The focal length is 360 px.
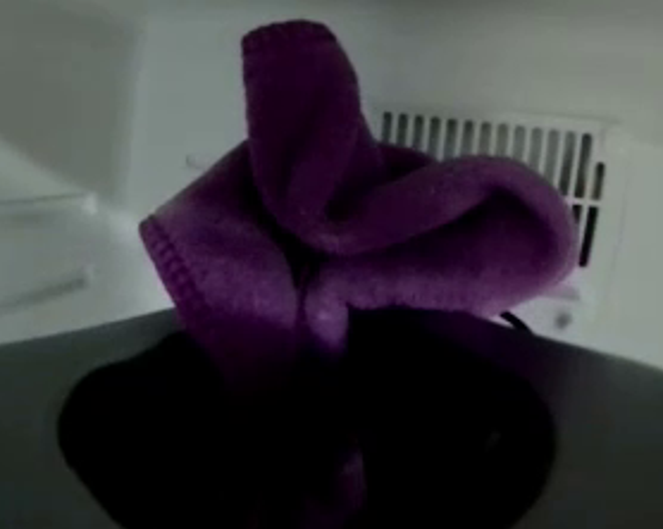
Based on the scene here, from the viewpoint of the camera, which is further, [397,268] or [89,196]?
[89,196]

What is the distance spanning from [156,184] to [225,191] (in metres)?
0.085

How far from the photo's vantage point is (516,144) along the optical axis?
10.5 centimetres

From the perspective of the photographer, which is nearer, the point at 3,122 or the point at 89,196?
the point at 3,122

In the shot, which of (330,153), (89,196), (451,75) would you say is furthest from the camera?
(89,196)

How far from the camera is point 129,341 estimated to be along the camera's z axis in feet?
0.260

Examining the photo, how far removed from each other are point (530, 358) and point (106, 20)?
0.208 meters

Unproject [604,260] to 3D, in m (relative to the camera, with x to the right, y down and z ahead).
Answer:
(0.088, 0.005, 0.107)

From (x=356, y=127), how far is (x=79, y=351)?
0.264ft

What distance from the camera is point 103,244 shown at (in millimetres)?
175

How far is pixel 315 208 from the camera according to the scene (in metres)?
0.087

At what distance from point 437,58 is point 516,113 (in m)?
0.032

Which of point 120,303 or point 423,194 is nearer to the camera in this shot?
point 423,194

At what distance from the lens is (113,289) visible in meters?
0.182

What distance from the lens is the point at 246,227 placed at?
0.091 m

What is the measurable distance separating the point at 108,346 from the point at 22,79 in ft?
0.421

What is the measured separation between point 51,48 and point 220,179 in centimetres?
11.8

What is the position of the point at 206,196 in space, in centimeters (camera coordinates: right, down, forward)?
(-3.4, -1.7, 9.3)

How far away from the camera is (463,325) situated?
0.095 metres

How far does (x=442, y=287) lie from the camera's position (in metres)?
0.103

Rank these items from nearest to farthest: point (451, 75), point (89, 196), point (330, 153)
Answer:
point (330, 153) < point (451, 75) < point (89, 196)

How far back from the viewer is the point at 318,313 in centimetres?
9.8

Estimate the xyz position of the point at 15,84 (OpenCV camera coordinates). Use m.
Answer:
(-0.137, -0.064, 0.108)
